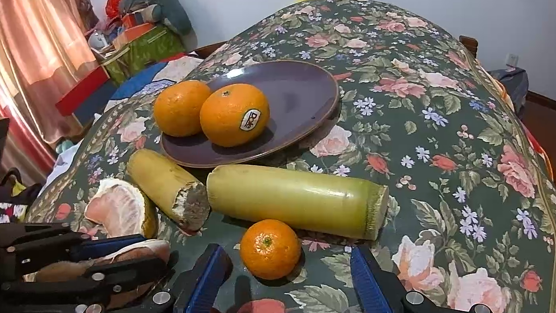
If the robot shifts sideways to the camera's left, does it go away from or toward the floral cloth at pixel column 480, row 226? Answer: Away from
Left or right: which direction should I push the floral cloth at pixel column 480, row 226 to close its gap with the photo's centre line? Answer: Left
